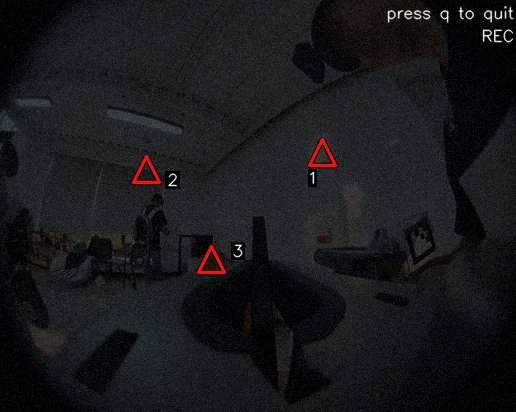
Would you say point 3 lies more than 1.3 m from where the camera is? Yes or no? yes
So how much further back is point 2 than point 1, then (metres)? 1.31 m behind.
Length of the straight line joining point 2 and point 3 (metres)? Around 2.80 m.
